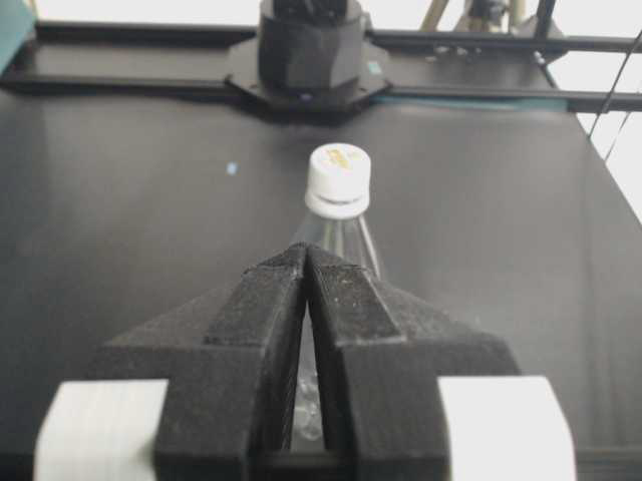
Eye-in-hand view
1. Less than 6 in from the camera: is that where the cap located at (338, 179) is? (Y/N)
N
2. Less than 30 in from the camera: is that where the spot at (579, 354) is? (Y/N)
Y
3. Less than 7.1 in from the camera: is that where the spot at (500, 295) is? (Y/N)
N
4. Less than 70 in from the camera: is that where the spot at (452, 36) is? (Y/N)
Y
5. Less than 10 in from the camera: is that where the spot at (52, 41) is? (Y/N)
N
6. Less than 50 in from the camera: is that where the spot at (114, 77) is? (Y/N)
Y
